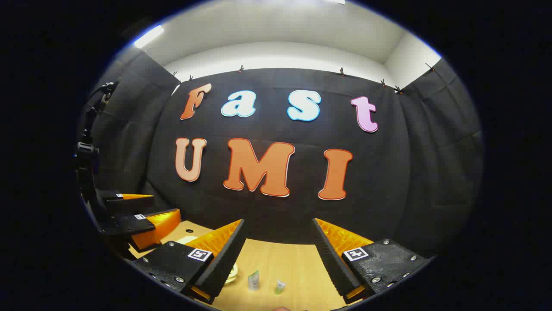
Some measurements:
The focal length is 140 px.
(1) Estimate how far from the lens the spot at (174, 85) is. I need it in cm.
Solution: 75.7 cm
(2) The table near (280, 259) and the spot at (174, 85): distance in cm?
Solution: 158.2 cm
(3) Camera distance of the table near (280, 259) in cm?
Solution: 58.0 cm
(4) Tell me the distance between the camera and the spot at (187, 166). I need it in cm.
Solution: 72.7 cm
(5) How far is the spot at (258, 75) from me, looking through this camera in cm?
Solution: 71.8 cm
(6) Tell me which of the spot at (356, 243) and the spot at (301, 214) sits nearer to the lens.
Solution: the spot at (356, 243)
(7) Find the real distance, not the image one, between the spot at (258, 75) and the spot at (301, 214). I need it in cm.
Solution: 94.8 cm
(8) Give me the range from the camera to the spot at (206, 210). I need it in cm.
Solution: 70.9 cm
